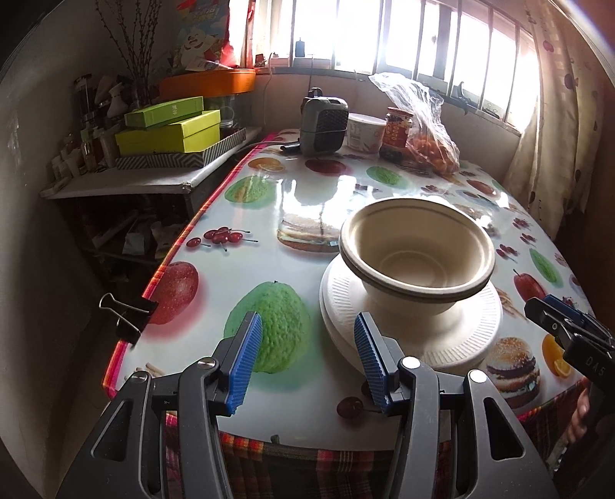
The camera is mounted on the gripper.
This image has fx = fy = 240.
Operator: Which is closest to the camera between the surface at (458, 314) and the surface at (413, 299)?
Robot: That's the surface at (413, 299).
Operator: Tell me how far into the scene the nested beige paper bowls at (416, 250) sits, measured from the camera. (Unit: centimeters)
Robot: I'd say 21.8 cm.
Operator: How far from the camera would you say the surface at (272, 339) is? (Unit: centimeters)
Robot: I'd estimate 18.3 cm.
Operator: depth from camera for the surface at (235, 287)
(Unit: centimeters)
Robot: 22.0 cm.
